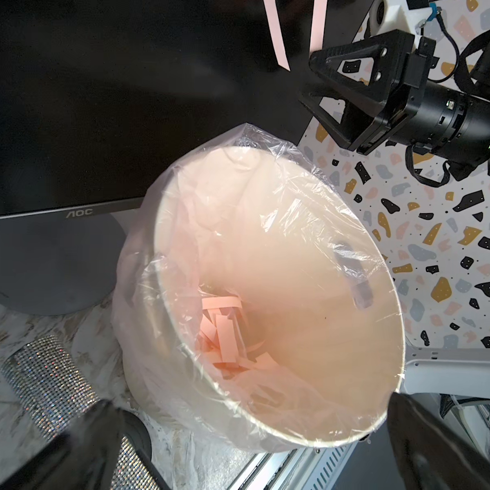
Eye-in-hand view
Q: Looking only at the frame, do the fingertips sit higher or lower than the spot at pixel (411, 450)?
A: higher
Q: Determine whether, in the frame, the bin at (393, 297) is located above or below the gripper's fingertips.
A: above
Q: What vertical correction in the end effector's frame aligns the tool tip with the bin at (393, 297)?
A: down by 0.088 metres
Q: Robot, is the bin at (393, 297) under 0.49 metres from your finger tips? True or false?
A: true
